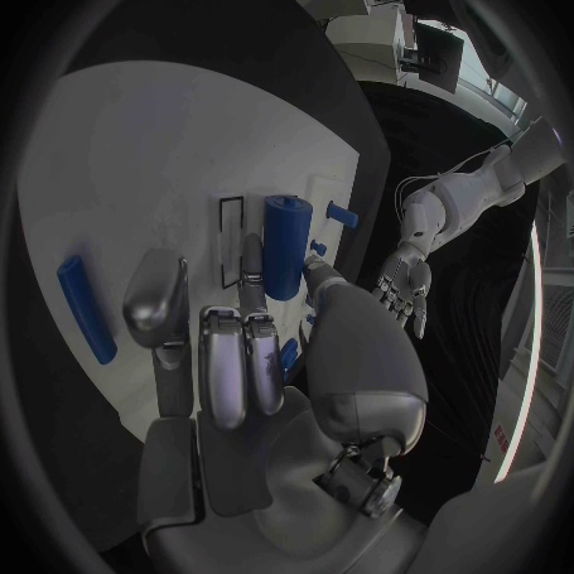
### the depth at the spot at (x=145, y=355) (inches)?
Its depth is about 3.8 inches.

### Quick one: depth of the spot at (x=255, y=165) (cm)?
12.1 centimetres or so.

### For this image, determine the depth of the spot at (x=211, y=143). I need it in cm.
Somewhere near 8.8 centimetres.

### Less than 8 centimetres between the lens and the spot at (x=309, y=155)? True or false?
False.

